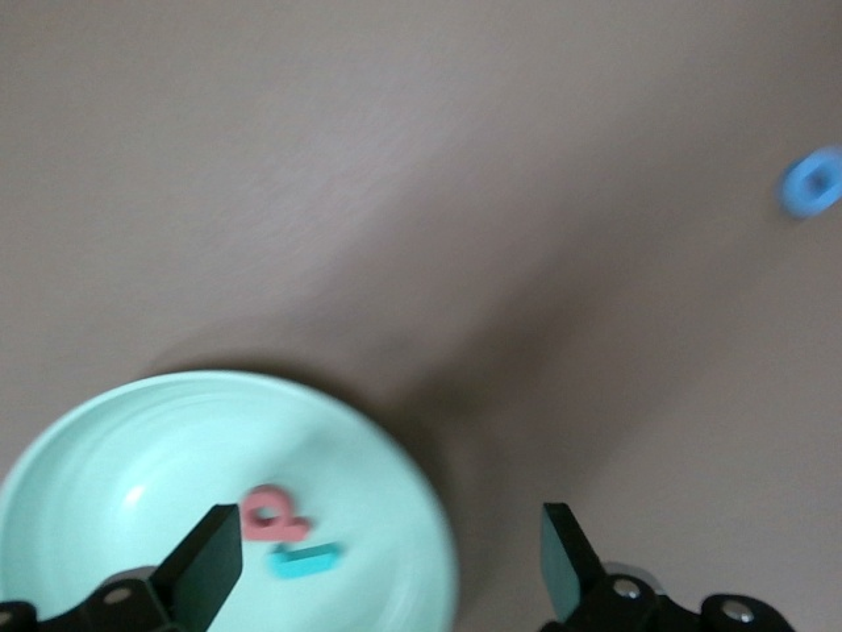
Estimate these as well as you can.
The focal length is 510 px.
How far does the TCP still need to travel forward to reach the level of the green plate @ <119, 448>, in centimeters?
6.0

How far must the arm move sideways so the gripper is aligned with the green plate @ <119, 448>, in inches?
4.9 left

